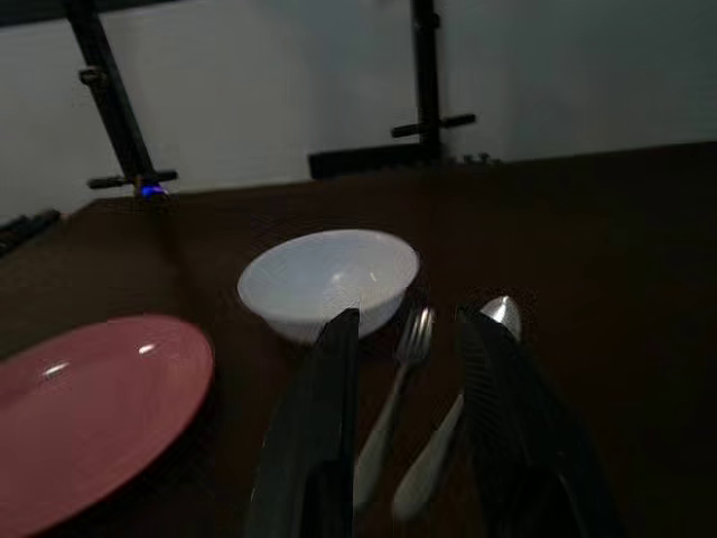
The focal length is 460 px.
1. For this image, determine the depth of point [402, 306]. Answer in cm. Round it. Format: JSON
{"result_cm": 37}
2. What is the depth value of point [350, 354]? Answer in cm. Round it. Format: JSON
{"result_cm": 9}
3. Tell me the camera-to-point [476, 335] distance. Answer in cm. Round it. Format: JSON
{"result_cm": 9}
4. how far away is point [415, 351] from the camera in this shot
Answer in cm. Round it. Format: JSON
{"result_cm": 31}
